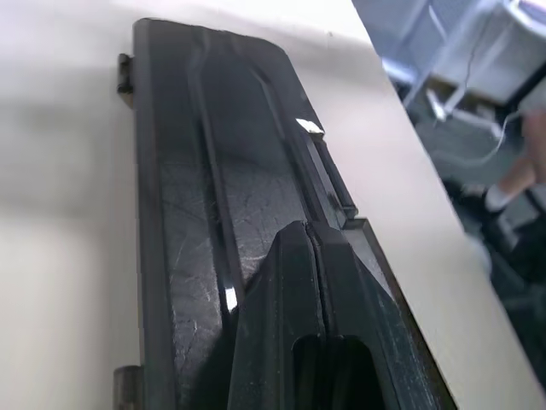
From the viewpoint of this photo, the surface at x=217, y=41 is 17 cm away.
In the real scene, the surface at x=200, y=373 and the surface at x=175, y=227 are separated by 4 cm, point to point.
Of the surface at x=200, y=373 and the surface at x=478, y=286, the lower depth value goes to the surface at x=200, y=373.
When the surface at x=175, y=227 and the surface at x=344, y=198 are compared by camera distance, the farther is the surface at x=344, y=198.
The surface at x=63, y=282 lies at roughly 10 cm from the camera.
